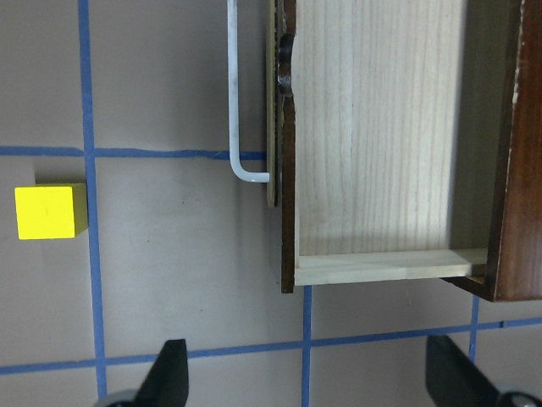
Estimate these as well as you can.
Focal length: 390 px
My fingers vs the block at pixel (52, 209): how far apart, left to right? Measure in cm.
22.6 cm to the left

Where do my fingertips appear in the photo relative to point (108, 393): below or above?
above

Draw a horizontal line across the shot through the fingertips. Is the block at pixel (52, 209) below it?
no

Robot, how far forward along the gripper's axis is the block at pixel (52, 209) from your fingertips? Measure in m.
0.221 m

